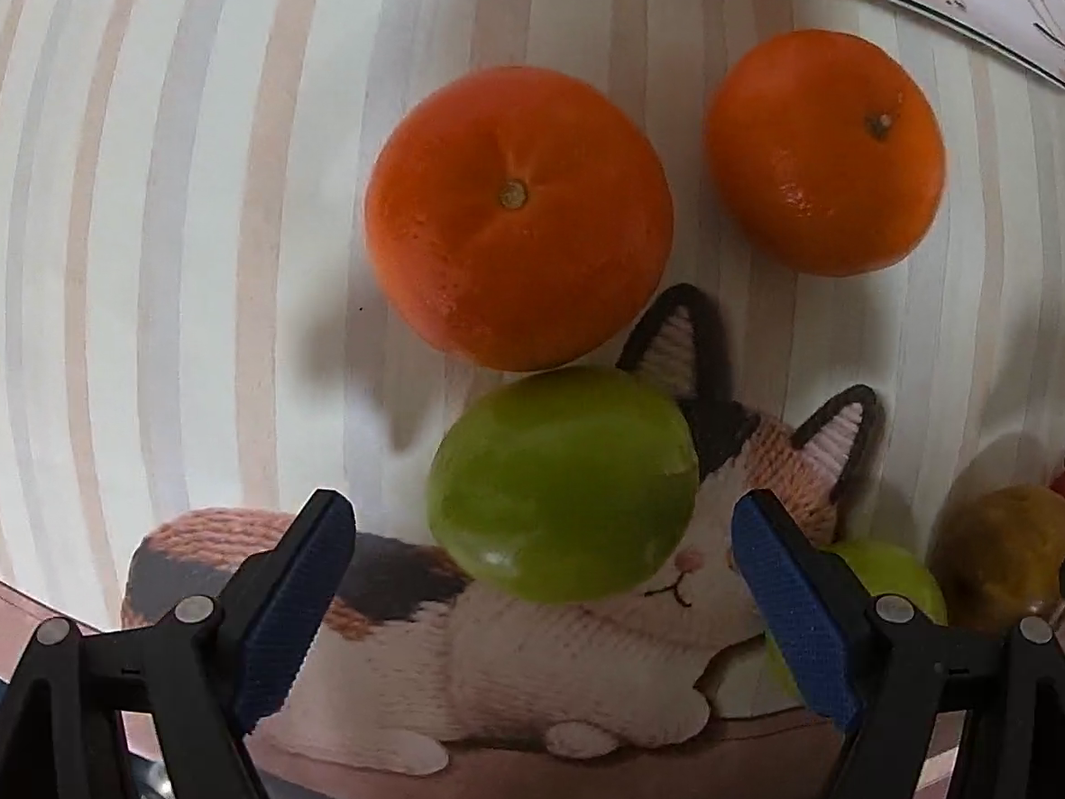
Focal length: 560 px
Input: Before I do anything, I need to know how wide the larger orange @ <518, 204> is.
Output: 6 centimetres
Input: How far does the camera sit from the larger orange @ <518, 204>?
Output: 9 centimetres
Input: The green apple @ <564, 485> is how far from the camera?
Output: 10 centimetres
